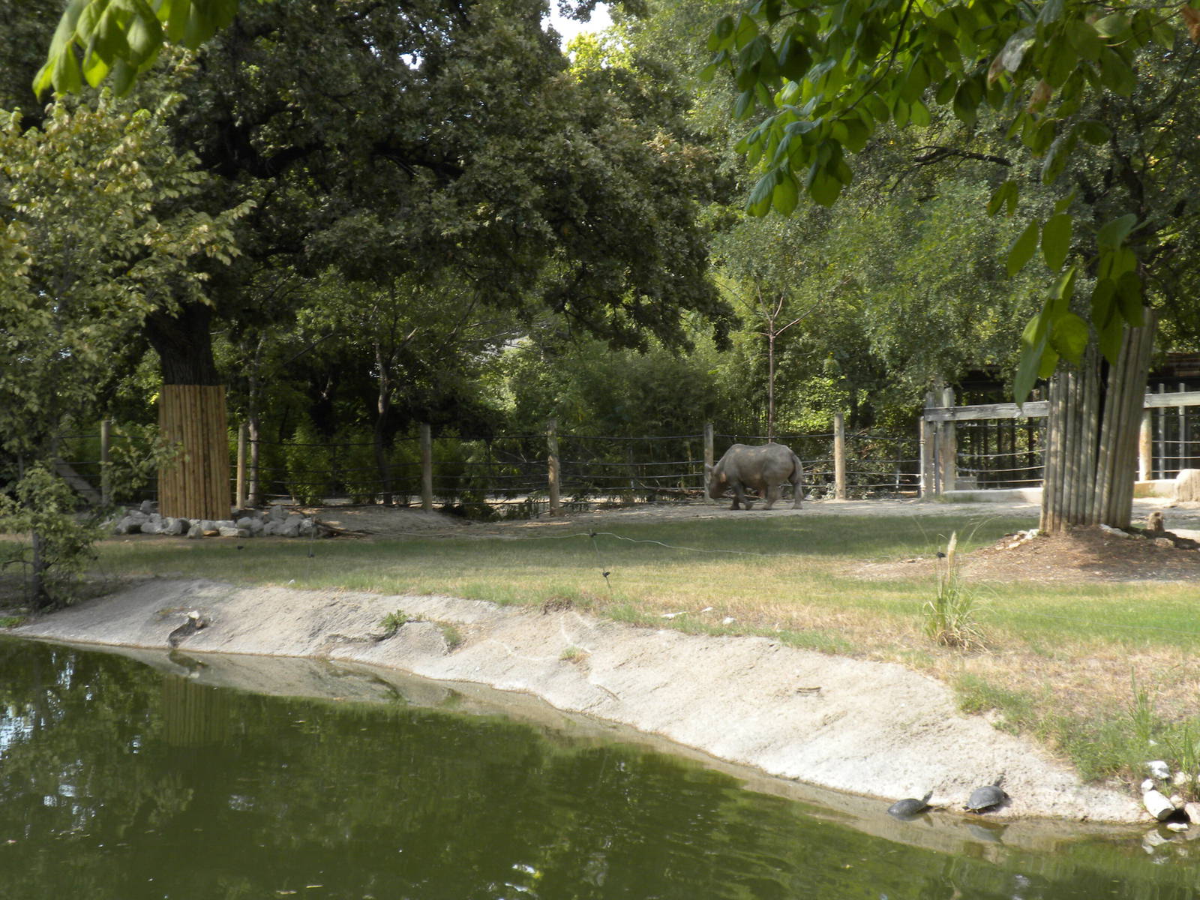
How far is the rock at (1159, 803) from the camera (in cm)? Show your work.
Edges: (1144, 791), (1170, 817)
Actual span ≈ 21.7 cm
Span in pixels = √((1170 - 1144)² + (817 - 791)²) = 37 px
Focal length ≈ 2080 px
Distance from the camera = focal length · actual span / span in pixels = 2080 · 21.7 / 37 = 1219.9 cm
